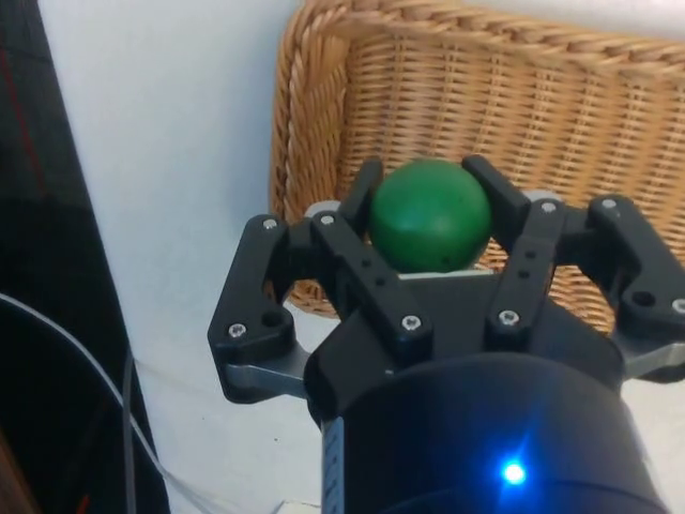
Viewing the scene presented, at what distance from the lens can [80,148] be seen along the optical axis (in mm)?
423

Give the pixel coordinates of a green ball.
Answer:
(428, 214)

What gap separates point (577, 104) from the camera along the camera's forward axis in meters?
0.35

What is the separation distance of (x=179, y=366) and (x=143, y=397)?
68mm

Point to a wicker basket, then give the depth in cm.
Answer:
[322,119], 34.7 cm

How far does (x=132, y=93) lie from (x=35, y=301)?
134.9cm

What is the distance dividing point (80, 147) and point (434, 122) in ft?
0.75

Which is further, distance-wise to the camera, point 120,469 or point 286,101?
point 120,469

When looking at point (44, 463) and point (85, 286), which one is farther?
point (85, 286)

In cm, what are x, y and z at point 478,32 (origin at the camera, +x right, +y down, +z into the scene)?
(5.7, -10.1, 28.1)

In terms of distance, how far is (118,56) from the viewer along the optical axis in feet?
1.23

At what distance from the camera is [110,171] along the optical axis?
42.9 centimetres

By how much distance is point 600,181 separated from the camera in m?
0.37

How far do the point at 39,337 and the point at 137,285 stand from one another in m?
0.85

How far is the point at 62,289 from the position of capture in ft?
5.08

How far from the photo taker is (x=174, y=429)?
2.011 ft

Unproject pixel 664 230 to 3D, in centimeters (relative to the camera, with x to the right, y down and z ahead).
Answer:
(18.8, -2.2, 38.7)

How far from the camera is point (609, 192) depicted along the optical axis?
37.5 cm
